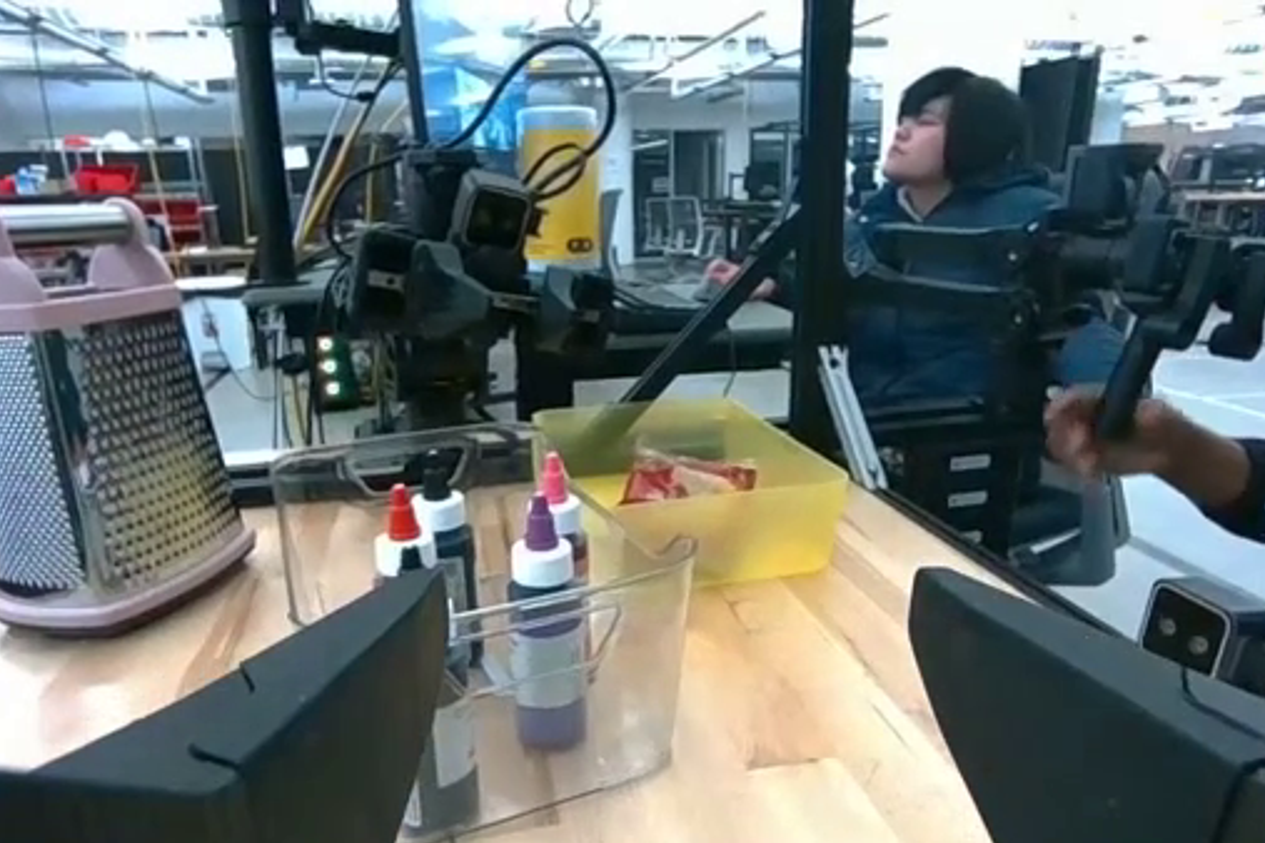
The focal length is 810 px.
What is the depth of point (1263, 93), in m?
3.755
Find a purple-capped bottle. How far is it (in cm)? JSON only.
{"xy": [545, 639], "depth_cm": 31.1}
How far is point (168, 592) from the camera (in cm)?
50.6
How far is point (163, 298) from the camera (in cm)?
51.6
